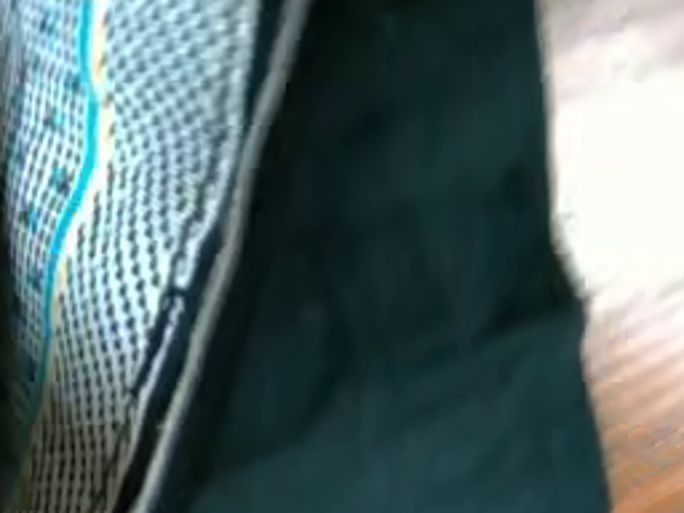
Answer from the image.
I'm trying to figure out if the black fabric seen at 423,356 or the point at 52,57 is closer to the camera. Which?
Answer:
the point at 52,57
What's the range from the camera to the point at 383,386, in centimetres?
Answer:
roughly 20.7 cm
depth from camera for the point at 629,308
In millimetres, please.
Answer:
roughly 232 mm
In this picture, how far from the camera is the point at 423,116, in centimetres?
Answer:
roughly 18.4 cm
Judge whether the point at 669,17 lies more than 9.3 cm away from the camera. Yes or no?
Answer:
yes
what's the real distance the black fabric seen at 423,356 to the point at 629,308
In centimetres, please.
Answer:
roughly 6.1 cm
